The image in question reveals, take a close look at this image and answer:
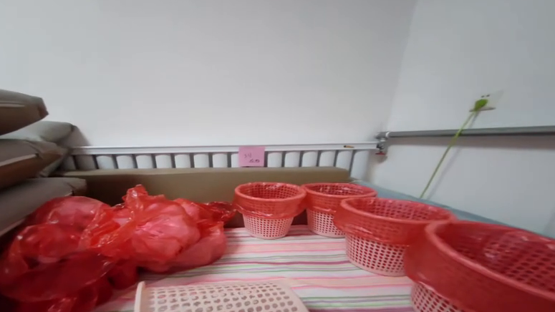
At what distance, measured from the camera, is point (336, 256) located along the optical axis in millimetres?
818

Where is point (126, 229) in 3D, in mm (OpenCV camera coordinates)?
(-331, 207, 414)

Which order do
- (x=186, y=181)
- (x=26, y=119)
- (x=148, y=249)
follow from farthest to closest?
(x=186, y=181)
(x=26, y=119)
(x=148, y=249)

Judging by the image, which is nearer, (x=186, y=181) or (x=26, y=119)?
(x=26, y=119)

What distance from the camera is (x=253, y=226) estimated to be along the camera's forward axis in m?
0.92

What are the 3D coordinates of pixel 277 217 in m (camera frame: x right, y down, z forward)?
(0.002, 0.307, 0.835)

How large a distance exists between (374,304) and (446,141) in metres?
1.32

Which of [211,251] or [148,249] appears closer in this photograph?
[148,249]

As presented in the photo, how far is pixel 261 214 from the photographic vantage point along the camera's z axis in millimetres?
862

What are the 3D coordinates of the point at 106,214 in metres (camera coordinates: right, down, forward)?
(-0.443, 0.191, 0.489)

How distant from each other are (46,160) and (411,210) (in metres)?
1.30

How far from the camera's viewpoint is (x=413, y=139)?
1.52 metres

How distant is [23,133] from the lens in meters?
0.84

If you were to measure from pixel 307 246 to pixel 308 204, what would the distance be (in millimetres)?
237

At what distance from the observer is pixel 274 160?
1.32 metres

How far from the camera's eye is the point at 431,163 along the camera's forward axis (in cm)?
152.8

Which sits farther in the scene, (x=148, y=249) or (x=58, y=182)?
(x=58, y=182)

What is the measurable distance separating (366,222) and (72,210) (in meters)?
0.83

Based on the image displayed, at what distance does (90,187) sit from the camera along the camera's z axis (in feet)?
3.98

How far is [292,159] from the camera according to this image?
135.8cm

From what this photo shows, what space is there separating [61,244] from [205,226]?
0.43 metres

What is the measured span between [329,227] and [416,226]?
0.41 meters

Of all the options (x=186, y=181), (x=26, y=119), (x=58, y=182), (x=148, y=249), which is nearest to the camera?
(x=148, y=249)
